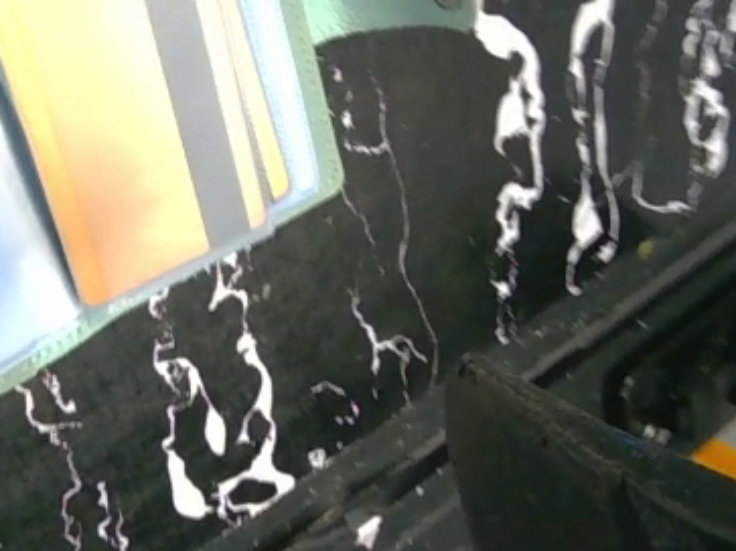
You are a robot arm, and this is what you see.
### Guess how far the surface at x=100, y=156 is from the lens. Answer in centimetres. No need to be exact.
19 centimetres

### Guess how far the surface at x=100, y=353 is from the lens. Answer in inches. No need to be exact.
9 inches

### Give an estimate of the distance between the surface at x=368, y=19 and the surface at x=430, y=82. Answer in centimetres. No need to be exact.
4 centimetres

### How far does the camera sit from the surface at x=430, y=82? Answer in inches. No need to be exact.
11 inches

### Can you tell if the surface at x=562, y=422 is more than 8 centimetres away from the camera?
Yep

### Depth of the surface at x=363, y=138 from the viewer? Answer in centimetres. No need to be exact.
26 centimetres

